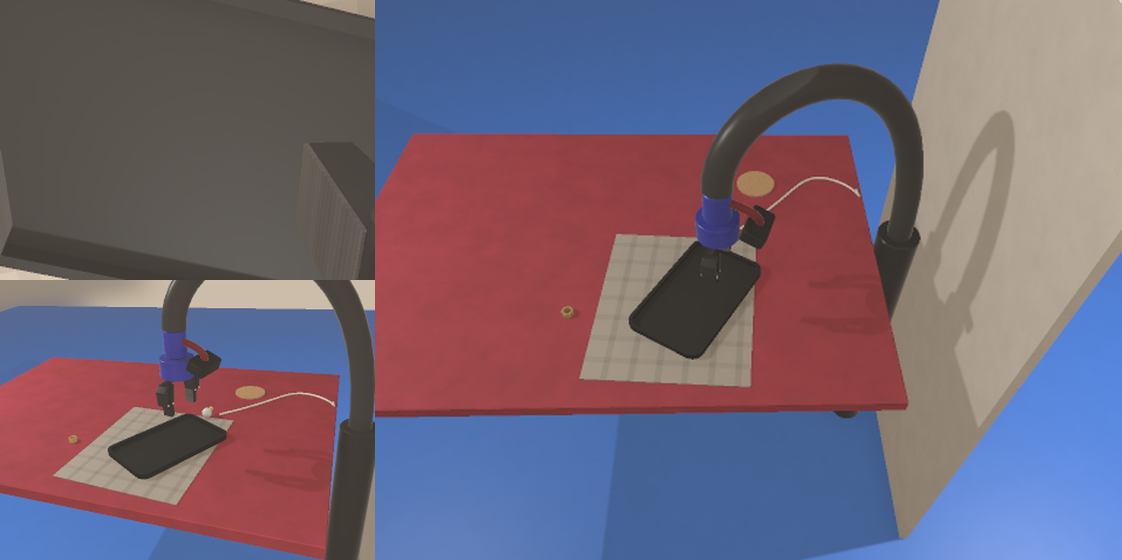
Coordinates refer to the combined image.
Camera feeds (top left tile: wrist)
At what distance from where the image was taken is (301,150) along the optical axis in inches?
9.21

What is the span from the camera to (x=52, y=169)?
22.7cm

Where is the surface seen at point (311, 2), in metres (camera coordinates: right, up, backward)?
(0.052, 0.058, -0.205)

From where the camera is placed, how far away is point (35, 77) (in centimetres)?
20.5

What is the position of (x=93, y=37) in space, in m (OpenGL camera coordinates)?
(-0.040, 0.044, -0.200)

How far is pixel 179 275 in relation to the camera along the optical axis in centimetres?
26.2

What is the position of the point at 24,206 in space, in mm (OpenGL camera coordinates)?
(-81, -33, -235)

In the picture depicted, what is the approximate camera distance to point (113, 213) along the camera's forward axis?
0.241 m

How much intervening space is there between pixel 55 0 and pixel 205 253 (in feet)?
0.481

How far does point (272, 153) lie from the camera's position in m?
0.233

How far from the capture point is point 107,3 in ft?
0.636

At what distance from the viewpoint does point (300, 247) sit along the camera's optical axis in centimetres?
26.0

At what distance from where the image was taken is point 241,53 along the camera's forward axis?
20.9 cm
